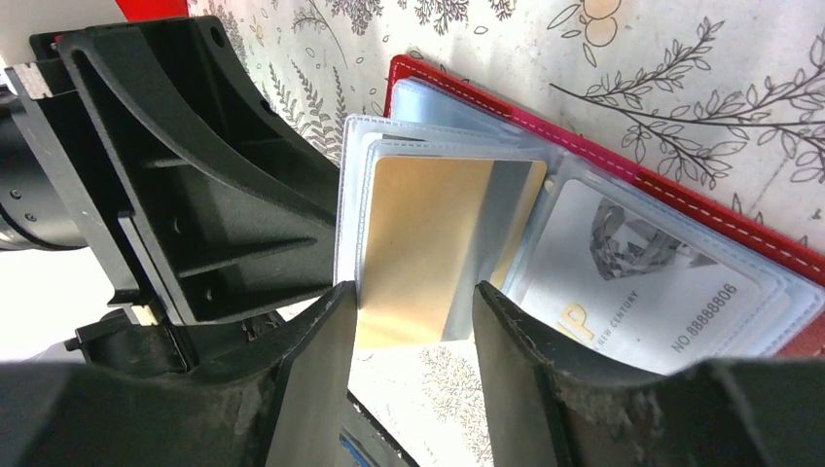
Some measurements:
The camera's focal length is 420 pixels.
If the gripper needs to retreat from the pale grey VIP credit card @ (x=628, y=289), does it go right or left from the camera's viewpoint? left
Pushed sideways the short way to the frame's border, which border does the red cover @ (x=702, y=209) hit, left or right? right
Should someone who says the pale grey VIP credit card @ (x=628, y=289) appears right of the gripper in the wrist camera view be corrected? no
